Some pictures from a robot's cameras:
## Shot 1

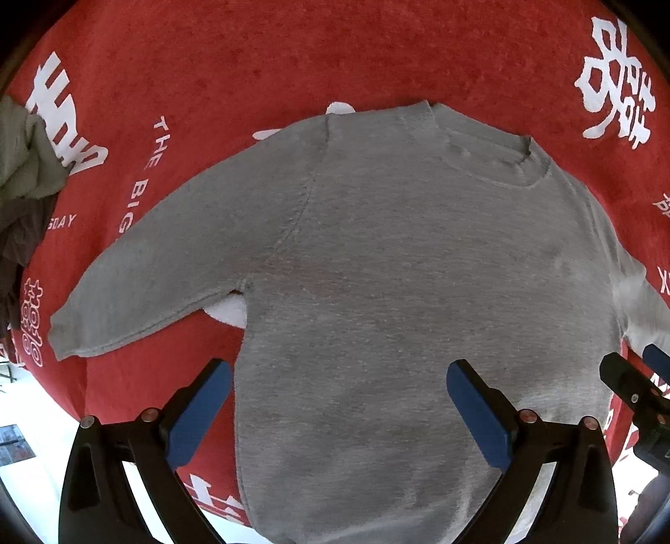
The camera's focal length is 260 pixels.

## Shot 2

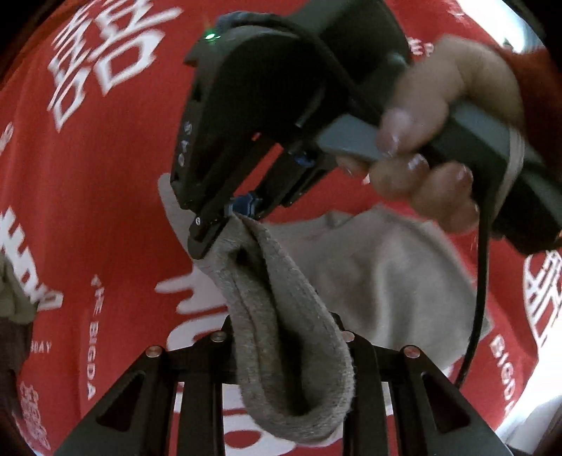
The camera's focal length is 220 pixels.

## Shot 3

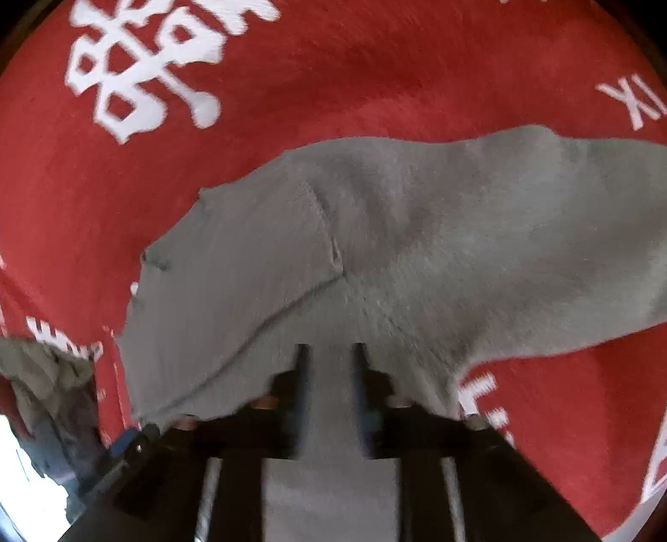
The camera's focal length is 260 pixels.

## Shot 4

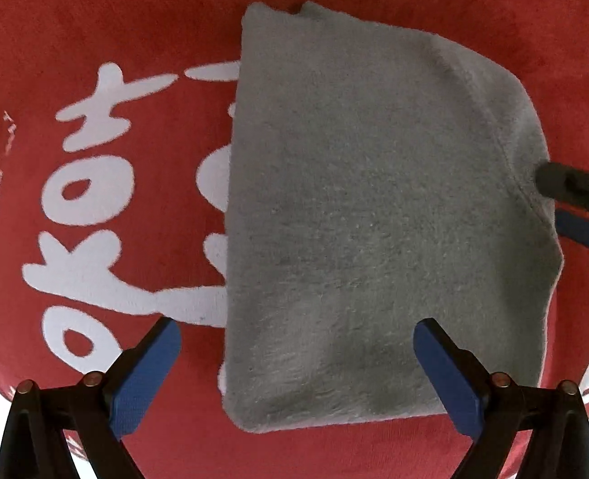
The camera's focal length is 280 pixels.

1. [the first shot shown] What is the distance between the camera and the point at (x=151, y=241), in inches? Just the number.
9.4
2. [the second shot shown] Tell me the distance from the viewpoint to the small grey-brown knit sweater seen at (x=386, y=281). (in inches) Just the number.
8.6
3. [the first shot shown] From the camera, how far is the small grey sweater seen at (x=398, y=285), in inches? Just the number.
7.8
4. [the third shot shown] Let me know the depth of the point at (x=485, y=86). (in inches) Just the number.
5.8
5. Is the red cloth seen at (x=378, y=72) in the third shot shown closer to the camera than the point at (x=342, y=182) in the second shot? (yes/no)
yes
